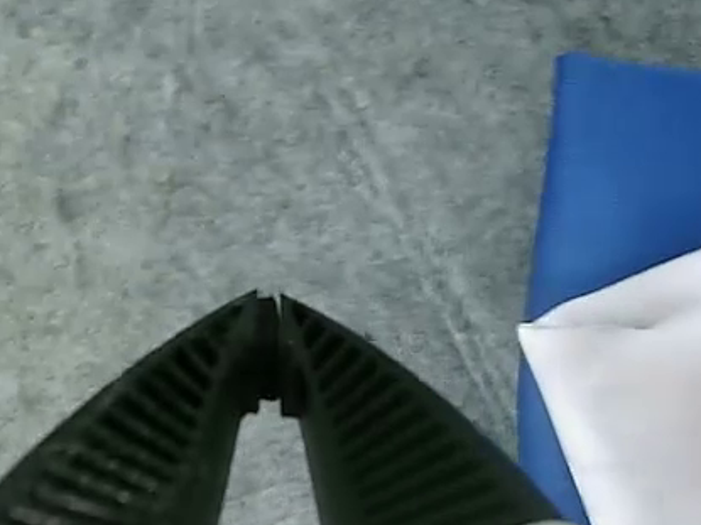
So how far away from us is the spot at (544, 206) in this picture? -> 22.1 cm
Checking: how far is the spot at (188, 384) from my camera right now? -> 10.7 cm
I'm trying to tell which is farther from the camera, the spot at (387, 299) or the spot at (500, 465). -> The spot at (387, 299)
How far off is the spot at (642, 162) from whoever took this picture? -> 21.3 cm
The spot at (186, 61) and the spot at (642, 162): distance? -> 14.5 cm
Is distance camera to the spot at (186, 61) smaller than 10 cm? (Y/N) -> N
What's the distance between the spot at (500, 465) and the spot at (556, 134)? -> 14.5 cm
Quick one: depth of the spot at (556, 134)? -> 22.0 cm
